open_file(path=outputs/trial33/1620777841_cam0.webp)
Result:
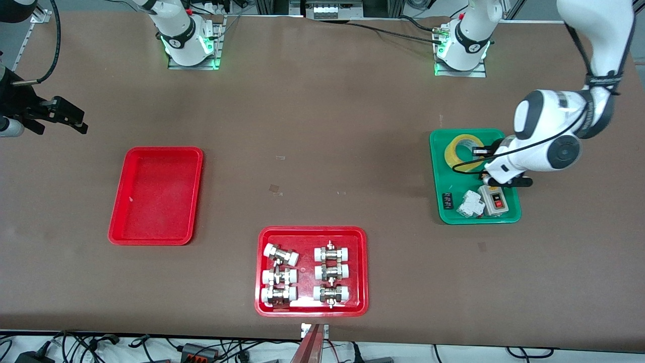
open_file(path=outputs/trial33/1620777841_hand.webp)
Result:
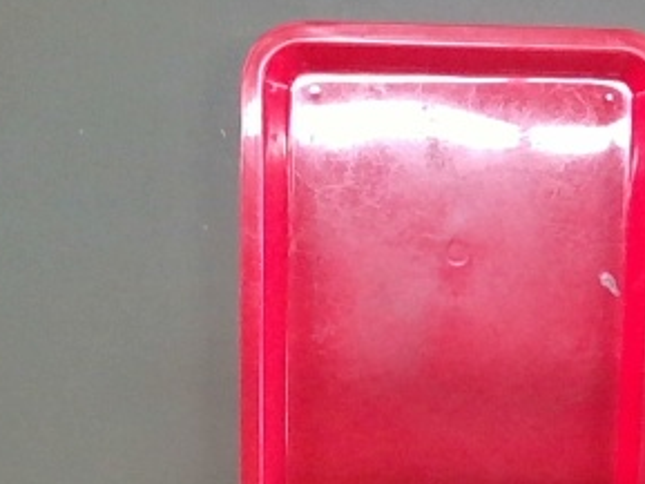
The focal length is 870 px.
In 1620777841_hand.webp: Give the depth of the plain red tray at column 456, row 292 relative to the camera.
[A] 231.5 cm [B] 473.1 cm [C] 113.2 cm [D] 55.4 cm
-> [D]
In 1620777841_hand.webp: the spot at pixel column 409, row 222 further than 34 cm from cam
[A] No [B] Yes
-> [B]
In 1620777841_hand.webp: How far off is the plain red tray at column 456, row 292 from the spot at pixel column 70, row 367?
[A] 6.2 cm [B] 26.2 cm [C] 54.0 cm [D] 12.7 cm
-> [B]
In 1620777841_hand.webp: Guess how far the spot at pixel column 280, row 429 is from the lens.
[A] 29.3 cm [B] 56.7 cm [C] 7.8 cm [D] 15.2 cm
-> [B]
